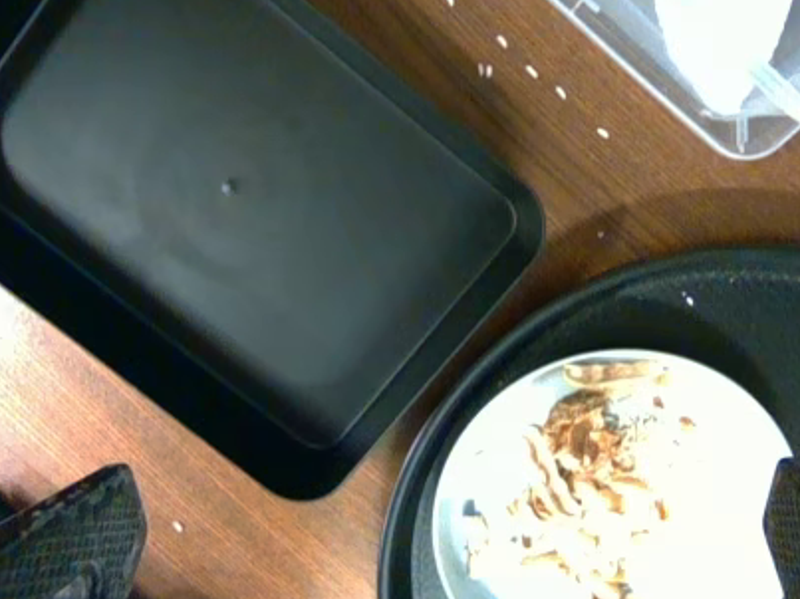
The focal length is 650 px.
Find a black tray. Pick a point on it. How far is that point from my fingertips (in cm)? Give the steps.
Where the fingertips would meet: at (454, 497), depth ~ 9.5 cm
Black tray: at (133, 127), depth ~ 32.2 cm
Ahead = object depth - fingertip depth = 32.2 - 9.5 = 22.7 cm
Right of the fingertips ~ -16.3 cm
Down from the fingertips ~ -10.5 cm
Total distance = sqrt(ahead**2 + right**2 + down**2) = sqrt(22.7**2 + (-16.3)**2 + (-10.5)**2) = 29.9 cm
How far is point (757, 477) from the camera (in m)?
0.331
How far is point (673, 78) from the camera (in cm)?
31.3
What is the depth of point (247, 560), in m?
0.354
